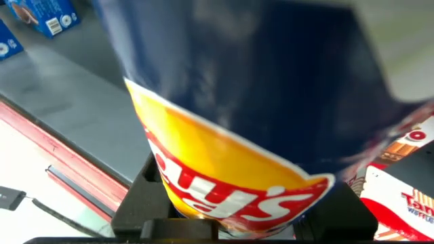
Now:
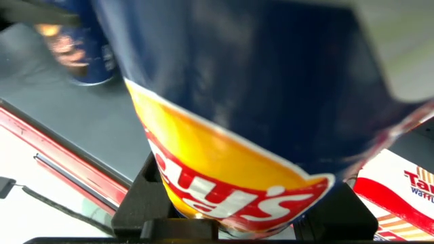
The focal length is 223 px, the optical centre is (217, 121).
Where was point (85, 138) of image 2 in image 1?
[110, 155]
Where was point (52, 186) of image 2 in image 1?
[61, 199]
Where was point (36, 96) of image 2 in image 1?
[64, 115]
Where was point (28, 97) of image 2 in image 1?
[57, 116]
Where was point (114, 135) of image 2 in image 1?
[136, 153]
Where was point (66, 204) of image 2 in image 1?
[74, 217]
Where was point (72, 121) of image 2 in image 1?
[97, 139]
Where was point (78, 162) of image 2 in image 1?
[104, 177]
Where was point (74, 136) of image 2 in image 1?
[100, 153]
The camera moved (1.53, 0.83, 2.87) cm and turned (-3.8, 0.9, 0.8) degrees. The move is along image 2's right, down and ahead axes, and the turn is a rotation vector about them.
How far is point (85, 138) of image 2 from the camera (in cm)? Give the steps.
Match in image 1: (110, 155)
Lens distortion: small
Without the rotation = (110, 155) rotated by (3.8, -0.9, -0.8) degrees = (107, 142)
Disparity in x = 107 - 85 = 22 px
Pixels from centre = 107 - 217 = -110 px
Depth = (focal length · move right - pixels from centre · move ahead) / disparity = (223 · 1.53 - (-110) · 2.87) / 22 = (341.19 - (-315.7)) / 22 = 656.89 / 22 = 29.9 cm
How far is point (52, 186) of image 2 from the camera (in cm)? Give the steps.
Match in image 1: (61, 199)
Lens distortion: small
Without the rotation = (61, 199) rotated by (3.8, -0.9, -0.8) degrees = (60, 186)
Disparity in x = 60 - 52 = 8 px, too small to triangulate
Depth ≈ 102.4 cm
